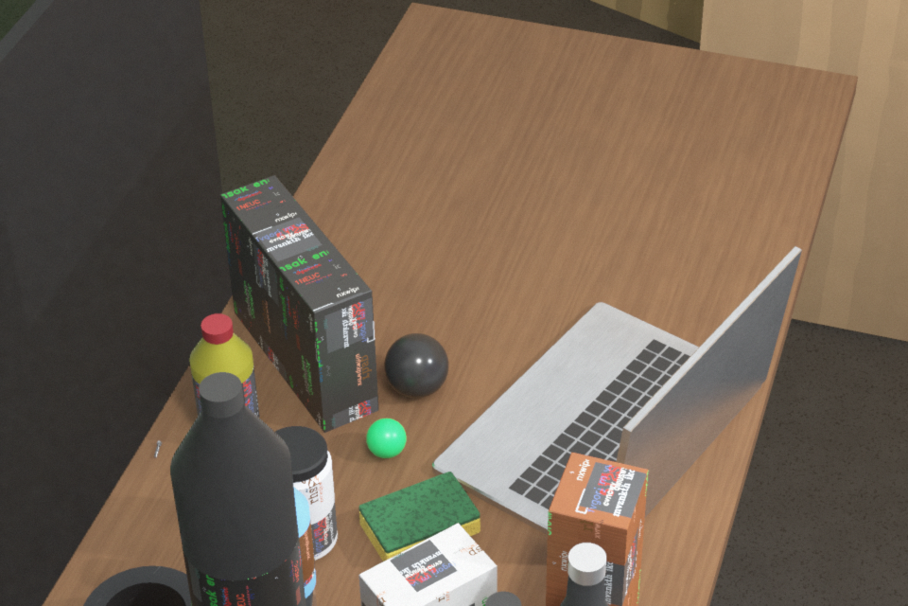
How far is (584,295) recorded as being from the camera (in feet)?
6.900

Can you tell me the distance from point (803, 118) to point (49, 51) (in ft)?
2.980

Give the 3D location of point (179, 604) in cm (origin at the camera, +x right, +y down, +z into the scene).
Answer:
(-25.0, 27.4, 175.1)

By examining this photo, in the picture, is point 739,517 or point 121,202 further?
point 739,517

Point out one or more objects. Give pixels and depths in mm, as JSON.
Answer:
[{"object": "laptop", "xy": [608, 391], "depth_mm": 1974}]

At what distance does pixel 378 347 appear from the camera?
80.54 inches

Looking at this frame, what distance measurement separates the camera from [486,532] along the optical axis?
184.9 centimetres

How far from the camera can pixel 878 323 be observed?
3413 millimetres

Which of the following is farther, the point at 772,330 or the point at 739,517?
the point at 739,517

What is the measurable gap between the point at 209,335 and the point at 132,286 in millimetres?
817

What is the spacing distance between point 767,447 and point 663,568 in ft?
4.791

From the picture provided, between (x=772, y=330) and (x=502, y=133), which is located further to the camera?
(x=502, y=133)

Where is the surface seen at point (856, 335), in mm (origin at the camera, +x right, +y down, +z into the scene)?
(719, 58, 3438)

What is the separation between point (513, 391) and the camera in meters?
1.976

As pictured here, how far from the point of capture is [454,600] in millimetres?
1598

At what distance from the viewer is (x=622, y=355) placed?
6.607 feet

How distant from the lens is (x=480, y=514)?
72.12 inches

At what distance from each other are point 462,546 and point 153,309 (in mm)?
1207
